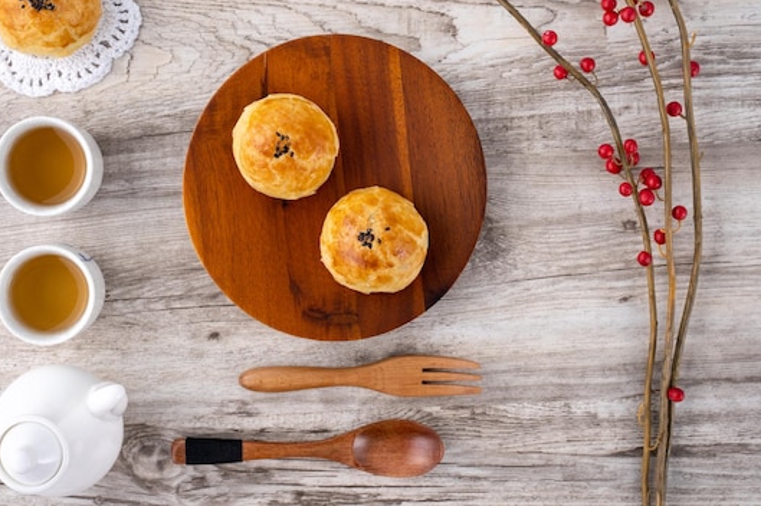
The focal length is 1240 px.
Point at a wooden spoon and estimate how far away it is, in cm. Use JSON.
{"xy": [344, 447], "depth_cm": 76.5}
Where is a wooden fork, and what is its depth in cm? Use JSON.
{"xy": [371, 375], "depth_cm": 76.7}
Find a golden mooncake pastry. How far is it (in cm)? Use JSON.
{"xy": [45, 5], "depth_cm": 73.8}
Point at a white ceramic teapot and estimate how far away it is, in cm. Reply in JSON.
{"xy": [51, 434], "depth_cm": 69.0}
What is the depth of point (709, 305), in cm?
78.5
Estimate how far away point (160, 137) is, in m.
0.786
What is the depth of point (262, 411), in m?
0.781
